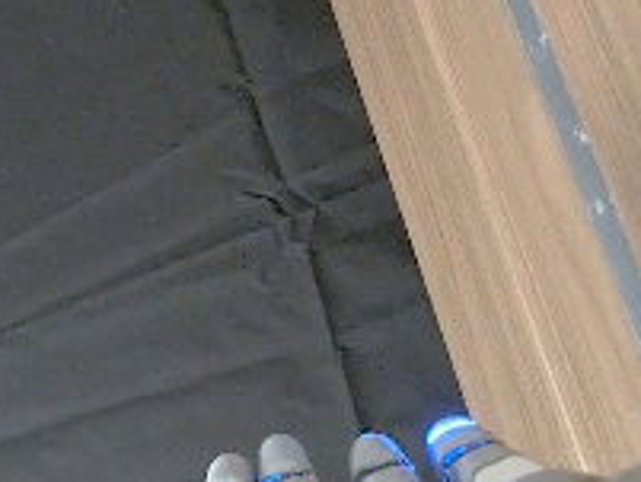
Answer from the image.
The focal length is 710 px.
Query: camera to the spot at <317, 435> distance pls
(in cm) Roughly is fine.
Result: Somewhere near 61 cm.
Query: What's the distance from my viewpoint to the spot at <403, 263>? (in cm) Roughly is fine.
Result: Approximately 64 cm.
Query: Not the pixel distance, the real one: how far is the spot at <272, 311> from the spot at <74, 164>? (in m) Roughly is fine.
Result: Close to 0.25 m.
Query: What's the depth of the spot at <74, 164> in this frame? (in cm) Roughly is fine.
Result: Roughly 70 cm.
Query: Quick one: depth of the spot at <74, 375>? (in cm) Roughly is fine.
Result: Its depth is about 64 cm.
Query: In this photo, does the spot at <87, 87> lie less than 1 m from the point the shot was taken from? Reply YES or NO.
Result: YES
